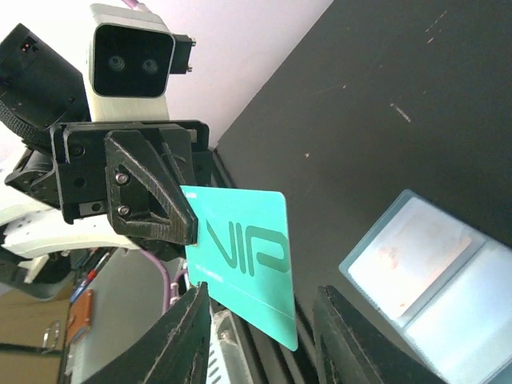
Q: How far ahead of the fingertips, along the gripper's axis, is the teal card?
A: 3.2 centimeters.
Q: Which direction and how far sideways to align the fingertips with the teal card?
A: Left 0.8 centimeters.
